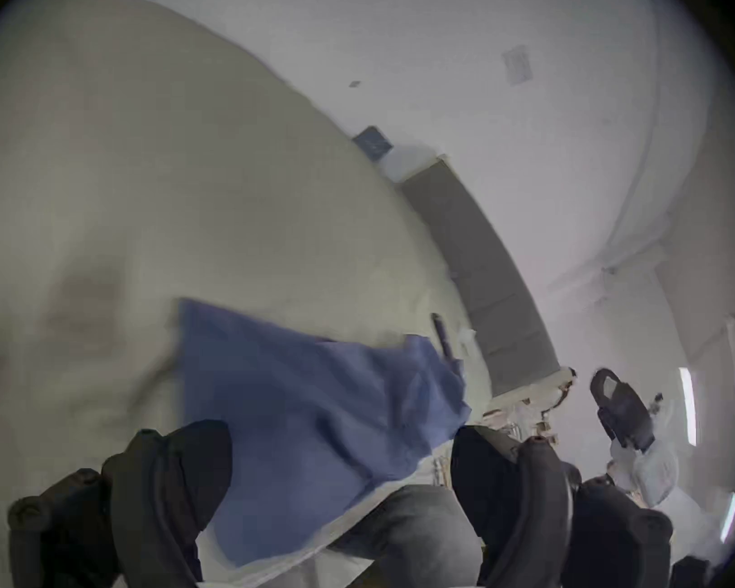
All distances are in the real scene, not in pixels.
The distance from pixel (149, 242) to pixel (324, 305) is 17.1 centimetres.
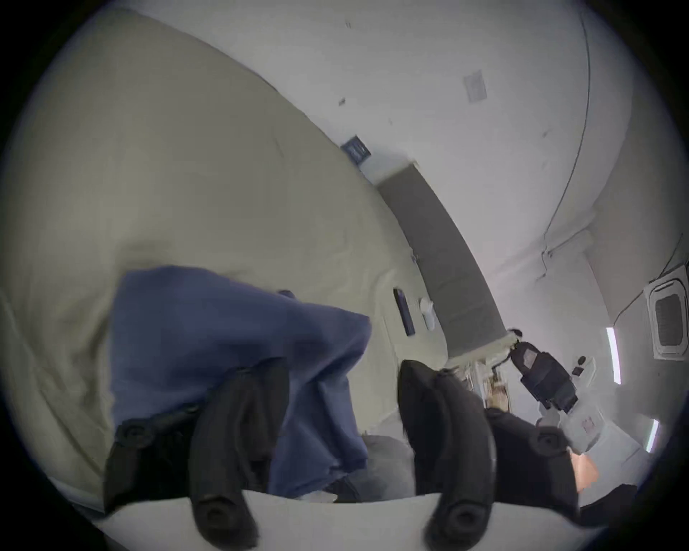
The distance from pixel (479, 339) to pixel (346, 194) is 78.9 centimetres.
